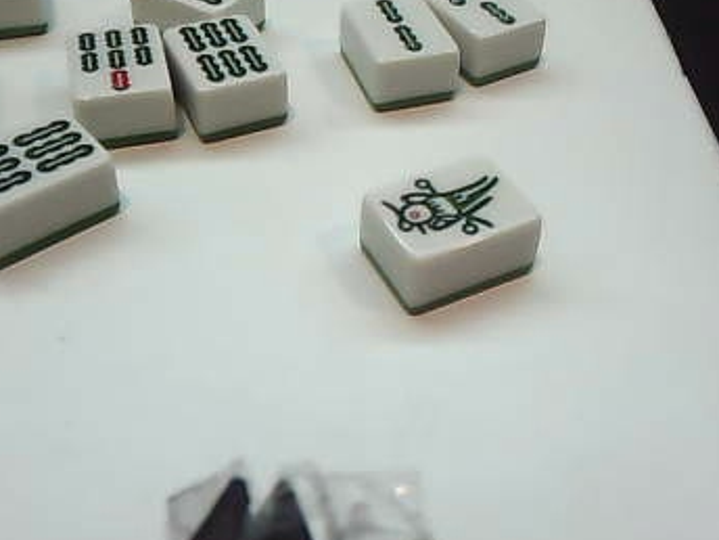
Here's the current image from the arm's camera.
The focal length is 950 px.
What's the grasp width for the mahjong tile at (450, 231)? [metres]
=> 0.047 metres.
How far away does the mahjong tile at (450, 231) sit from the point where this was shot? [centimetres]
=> 26.3 centimetres.
